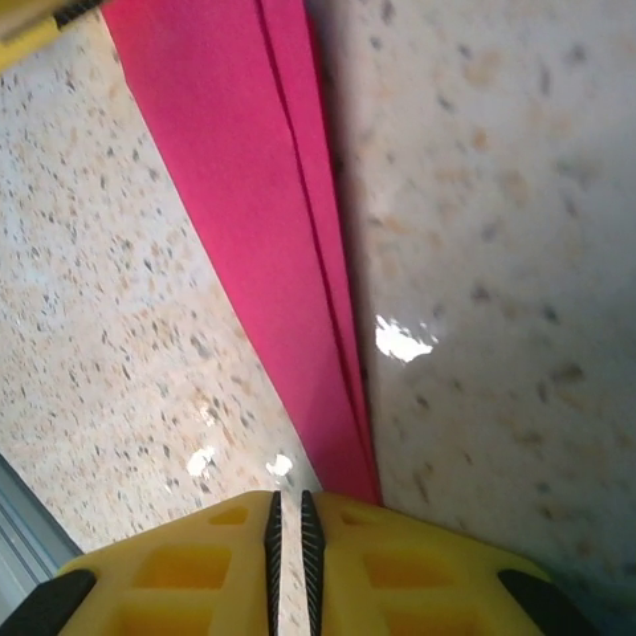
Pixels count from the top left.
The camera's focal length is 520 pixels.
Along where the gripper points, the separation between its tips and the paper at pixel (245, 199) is 1.4 centimetres.
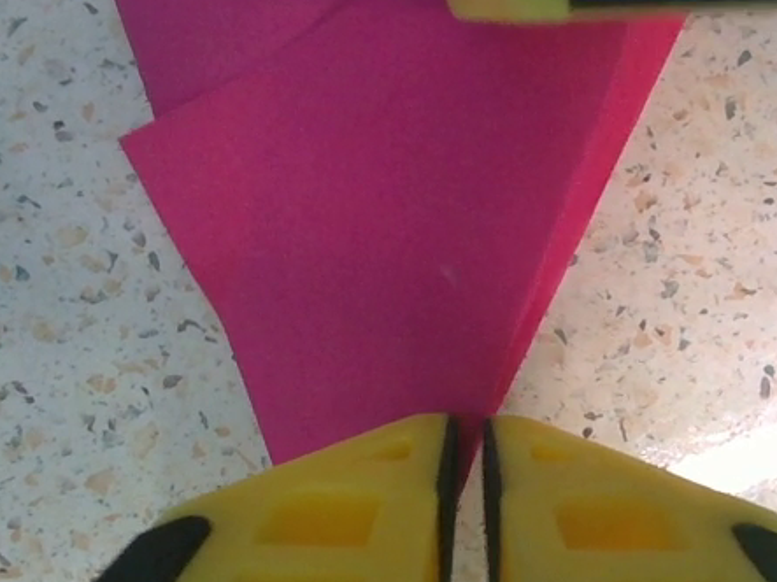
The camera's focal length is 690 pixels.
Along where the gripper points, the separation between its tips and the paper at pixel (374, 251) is 2.1 centimetres.
